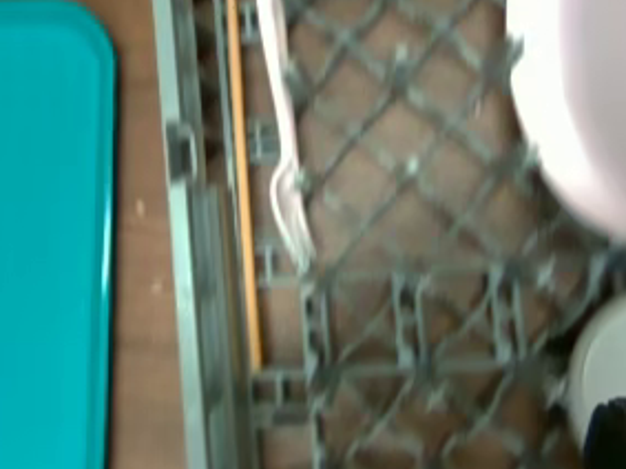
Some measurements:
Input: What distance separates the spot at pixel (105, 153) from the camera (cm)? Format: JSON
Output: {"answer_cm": 42.5}
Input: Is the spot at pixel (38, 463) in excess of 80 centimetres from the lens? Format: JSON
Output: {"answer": false}
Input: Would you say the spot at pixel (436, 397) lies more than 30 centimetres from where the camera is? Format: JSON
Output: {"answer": true}
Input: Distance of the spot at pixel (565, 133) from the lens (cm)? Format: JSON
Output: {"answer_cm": 35.8}
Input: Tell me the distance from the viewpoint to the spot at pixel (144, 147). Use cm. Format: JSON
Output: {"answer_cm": 43.5}
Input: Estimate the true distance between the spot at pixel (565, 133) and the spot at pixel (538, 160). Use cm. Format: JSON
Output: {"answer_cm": 1.8}
